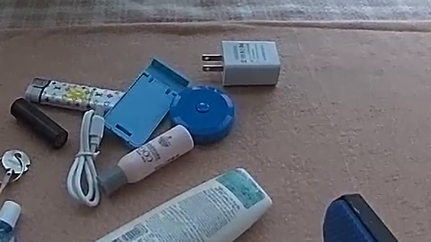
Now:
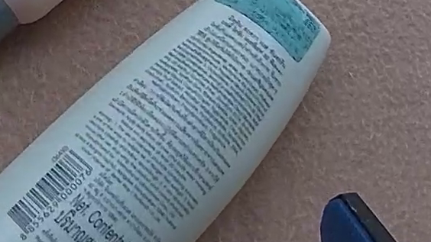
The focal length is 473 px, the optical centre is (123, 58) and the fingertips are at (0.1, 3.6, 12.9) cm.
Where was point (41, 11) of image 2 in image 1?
[138, 178]
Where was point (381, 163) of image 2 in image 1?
out of view
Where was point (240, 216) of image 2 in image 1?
out of view
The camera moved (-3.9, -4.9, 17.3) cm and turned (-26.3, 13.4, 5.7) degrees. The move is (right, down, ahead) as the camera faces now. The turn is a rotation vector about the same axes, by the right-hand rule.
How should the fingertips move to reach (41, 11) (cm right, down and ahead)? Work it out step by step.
Same point in image 1: (138, 178)
Lens distortion: too large to triangulate
Depth by eye ≈ 14.0 cm
Right of the camera = (x - centre x) · depth / focal length = (41 - 123) · 14.0 / 473 = -2.4 cm
Down from the camera = (y - centre y) · depth / focal length = (11 - 58) · 14.0 / 473 = -1.4 cm
From the fingertips = (right, down, depth) - fingertips = (-2.4, -1.4, 14.0) - (0.1, 3.6, 12.9) = (-2.5, -5.0, 1.1) cm
Would closing now pinch that exact spot? no
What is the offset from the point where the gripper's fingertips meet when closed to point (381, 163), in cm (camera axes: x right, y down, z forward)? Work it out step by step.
Same point in image 1: out of view, so can't triangulate
Depth by eye ≈ 13.9 cm
Right of the camera ≈ 8.7 cm
Down from the camera ≈ 3.5 cm
From the fingertips = (right, down, depth) - fingertips = (8.7, 3.5, 13.9) - (0.1, 3.6, 12.9) = (8.6, -0.1, 1.0) cm
Would closing now pinch that exact spot? no
